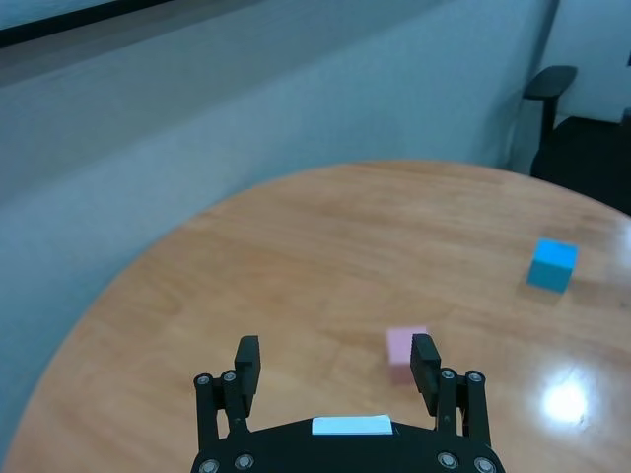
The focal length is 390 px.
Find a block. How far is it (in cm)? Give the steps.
Location: (555, 258)
Edges: (546, 289), (559, 242)
Apparent span = √((559 − 546)² + (289 − 242)²) = 49 px
Real span ≈ 4.3 cm
Distance from the camera = focal length × real span / apparent span = 390 × 4.3 / 49 = 34.2 cm
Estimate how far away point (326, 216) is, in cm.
46.5
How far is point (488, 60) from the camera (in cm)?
96.2
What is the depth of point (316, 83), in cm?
58.3
